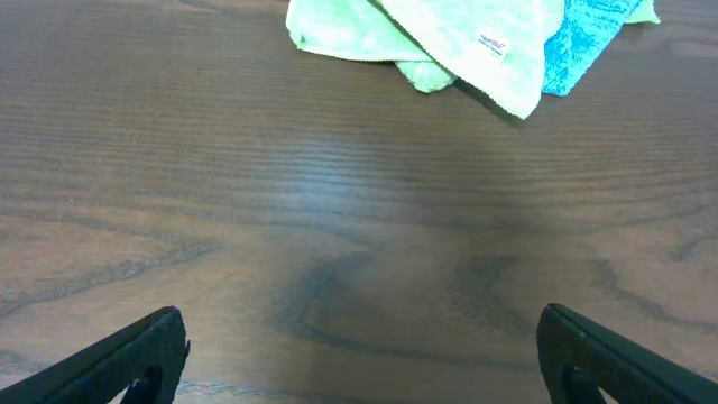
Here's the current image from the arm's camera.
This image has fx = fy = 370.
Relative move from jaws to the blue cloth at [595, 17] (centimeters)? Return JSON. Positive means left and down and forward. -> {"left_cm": -17.4, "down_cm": -8.3, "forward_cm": 22.5}
